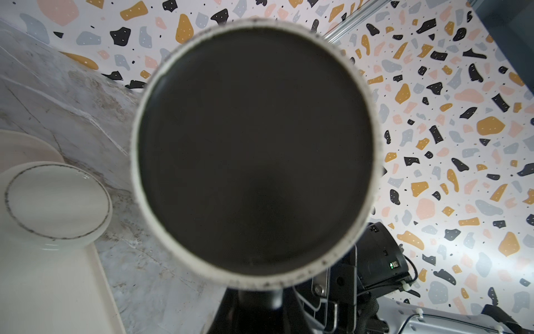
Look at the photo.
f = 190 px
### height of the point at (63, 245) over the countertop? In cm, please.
8.1 cm.

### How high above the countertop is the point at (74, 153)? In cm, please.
0.0 cm.

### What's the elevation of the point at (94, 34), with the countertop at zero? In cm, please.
4.4 cm.

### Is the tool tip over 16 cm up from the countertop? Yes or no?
Yes.

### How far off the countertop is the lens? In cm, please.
27.9 cm.

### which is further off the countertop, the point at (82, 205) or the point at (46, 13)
The point at (82, 205).

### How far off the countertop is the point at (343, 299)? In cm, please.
25.5 cm.

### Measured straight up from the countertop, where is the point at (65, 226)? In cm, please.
8.2 cm.

